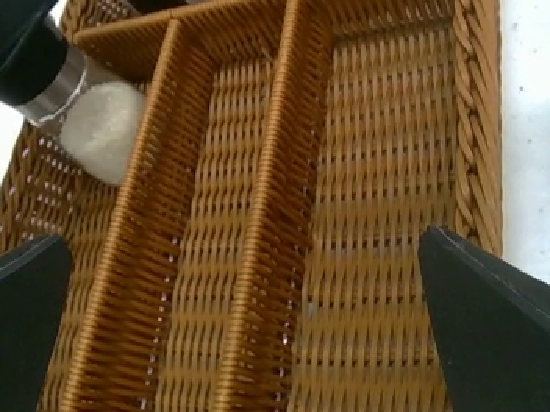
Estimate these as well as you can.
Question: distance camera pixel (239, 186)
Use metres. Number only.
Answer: 0.362

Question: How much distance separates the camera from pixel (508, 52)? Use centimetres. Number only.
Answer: 32.5

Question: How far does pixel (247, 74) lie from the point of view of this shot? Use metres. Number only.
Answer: 0.396

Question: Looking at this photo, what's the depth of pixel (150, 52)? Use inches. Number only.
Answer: 16.0

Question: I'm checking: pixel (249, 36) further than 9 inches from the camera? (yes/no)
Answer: Yes

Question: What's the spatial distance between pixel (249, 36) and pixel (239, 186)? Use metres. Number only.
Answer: 0.094

